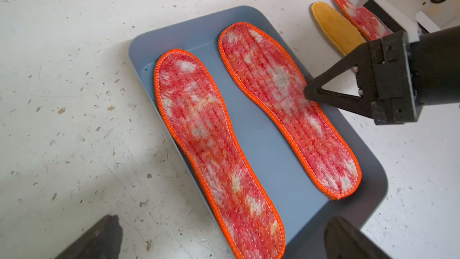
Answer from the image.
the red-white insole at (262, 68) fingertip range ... 22.0 centimetres
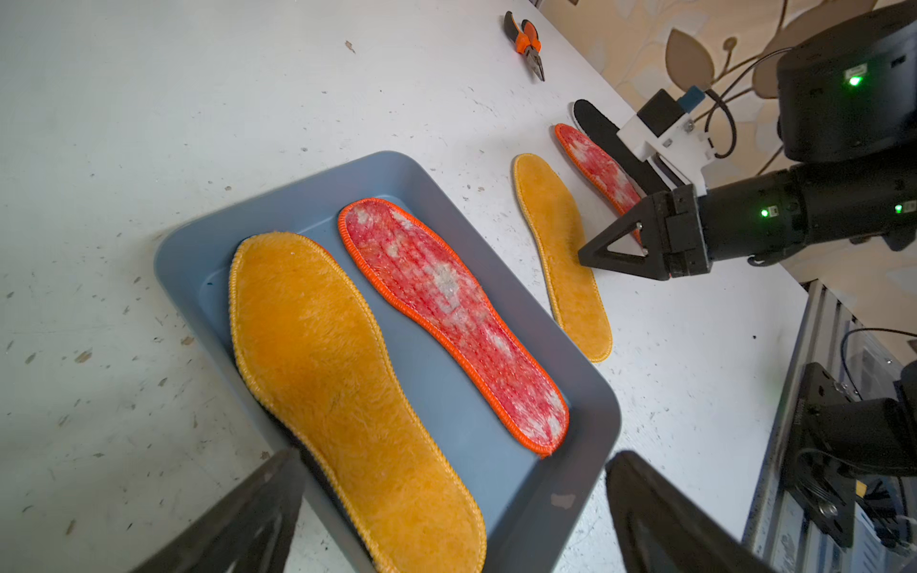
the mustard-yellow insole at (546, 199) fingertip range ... 31.7 centimetres
